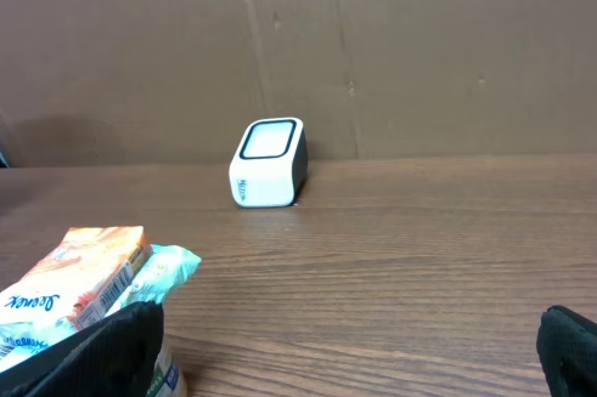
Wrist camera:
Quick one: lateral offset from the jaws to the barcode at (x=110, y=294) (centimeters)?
left: 13.9
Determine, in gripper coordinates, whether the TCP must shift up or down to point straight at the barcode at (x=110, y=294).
down
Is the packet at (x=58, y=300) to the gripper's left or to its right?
left
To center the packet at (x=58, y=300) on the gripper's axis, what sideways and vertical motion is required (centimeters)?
left: 15.5 and down: 7.3
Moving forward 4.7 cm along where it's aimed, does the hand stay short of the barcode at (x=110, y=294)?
Yes.
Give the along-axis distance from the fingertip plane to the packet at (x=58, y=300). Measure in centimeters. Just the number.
8.8
